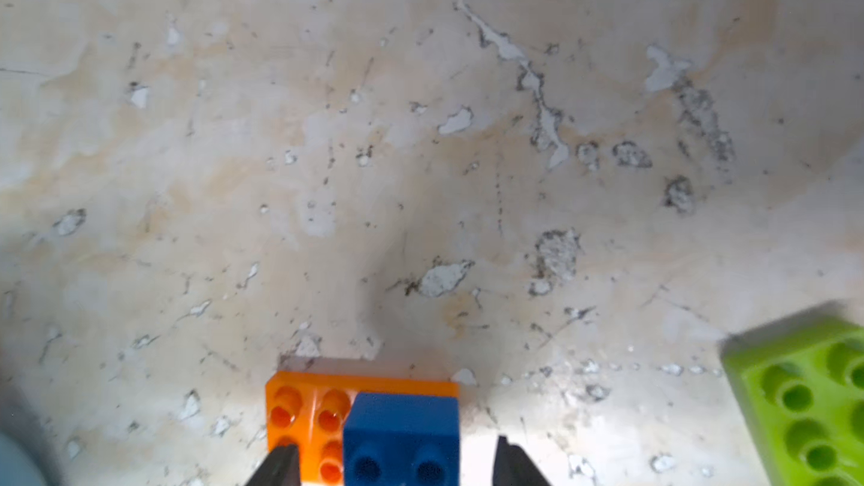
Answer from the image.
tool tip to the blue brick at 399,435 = 9 mm.
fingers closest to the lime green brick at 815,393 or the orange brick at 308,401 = The orange brick.
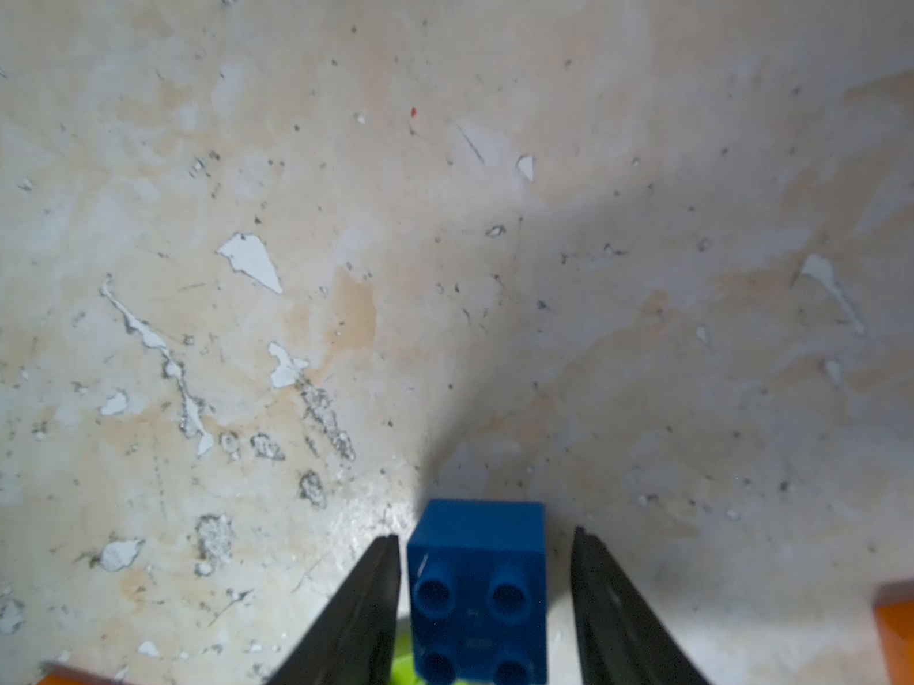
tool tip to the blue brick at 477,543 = 14 mm.
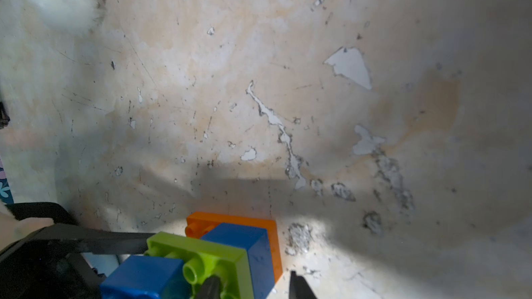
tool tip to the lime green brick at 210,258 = 20 mm.
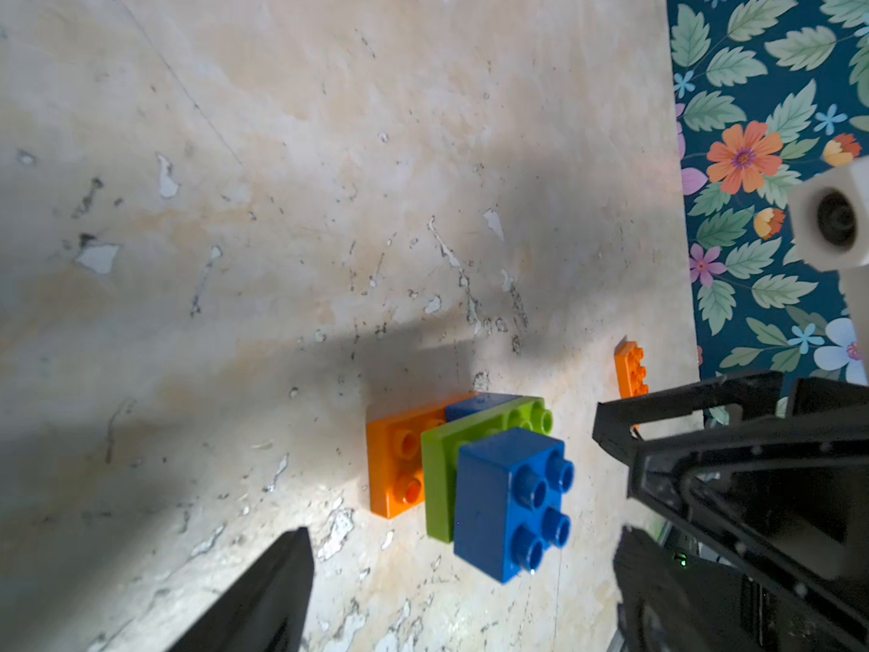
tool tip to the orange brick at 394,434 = 62 mm.
